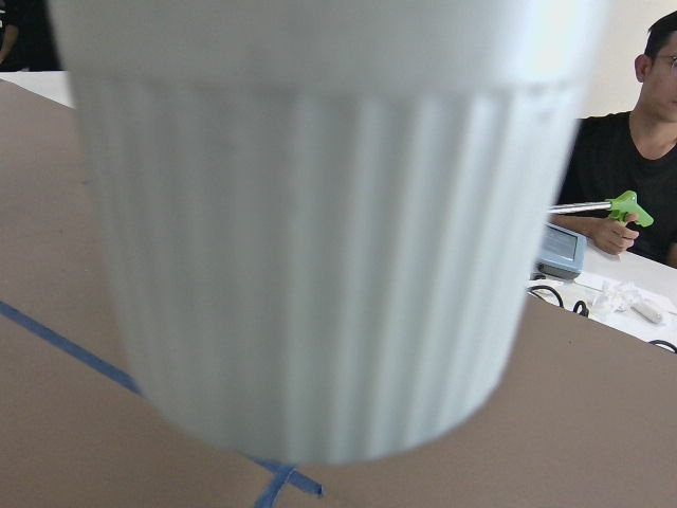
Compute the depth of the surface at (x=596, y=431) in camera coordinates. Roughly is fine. 42 centimetres.
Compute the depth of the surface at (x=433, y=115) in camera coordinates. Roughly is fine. 10 centimetres.
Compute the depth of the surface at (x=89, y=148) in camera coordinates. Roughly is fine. 12 centimetres.
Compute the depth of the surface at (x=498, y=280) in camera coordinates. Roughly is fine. 13 centimetres.
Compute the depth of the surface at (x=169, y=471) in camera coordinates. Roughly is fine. 29 centimetres.
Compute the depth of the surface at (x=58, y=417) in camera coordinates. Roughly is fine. 31 centimetres.
